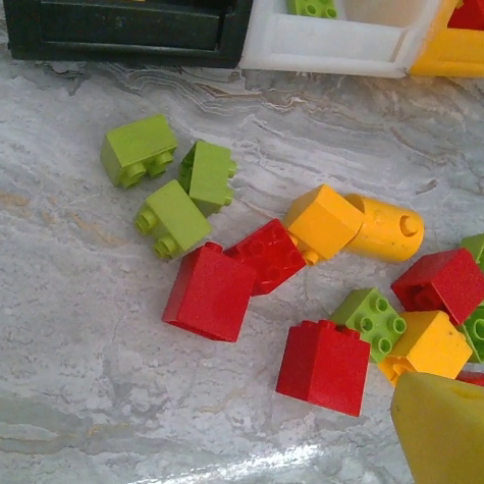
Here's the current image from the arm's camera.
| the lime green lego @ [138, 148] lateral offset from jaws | left 2.7 cm |
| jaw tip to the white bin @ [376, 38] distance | 24.7 cm |
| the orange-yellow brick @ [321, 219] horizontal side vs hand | right |
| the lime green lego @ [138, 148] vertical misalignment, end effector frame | up 3.0 cm |
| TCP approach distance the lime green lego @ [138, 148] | 12.7 cm |
